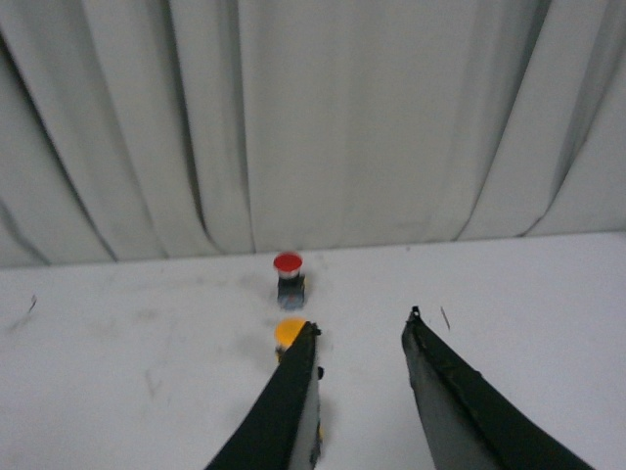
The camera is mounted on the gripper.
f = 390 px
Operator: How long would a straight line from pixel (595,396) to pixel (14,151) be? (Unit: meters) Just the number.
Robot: 0.759
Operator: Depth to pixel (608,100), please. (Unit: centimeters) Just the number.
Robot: 49.1
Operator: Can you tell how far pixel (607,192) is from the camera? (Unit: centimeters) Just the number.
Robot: 59.5
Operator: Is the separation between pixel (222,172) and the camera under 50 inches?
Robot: yes
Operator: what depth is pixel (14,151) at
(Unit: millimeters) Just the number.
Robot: 500
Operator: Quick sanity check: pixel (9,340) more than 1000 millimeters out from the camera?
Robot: no
